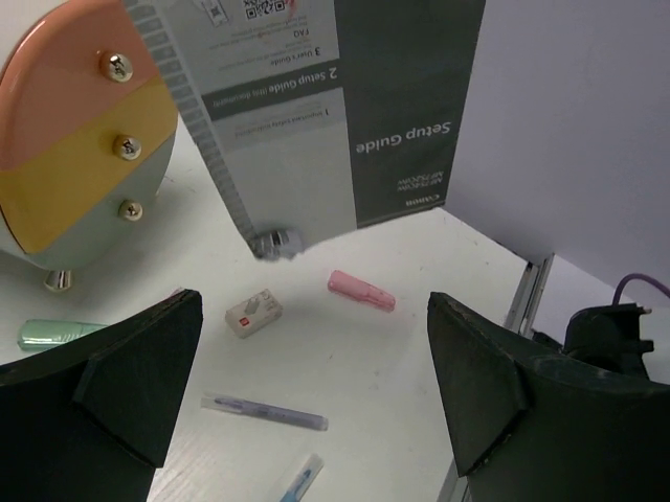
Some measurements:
how much to nudge the hand left or right for the purple pen near (222, 403)
Give it in m. Answer: It's 0.090m to the left.
gripper to the pink marker near (345, 284): go left or go right? Answer: Right, I think.
Which is closest to the gripper fingers — the small white box near (249, 316) or the glossy Canon booklet near (319, 105)? Answer: closer: the glossy Canon booklet
How far ahead along the tool axis is the pink marker near (345, 284) from the TCP? Give it in m. Answer: About 0.206m along the axis.
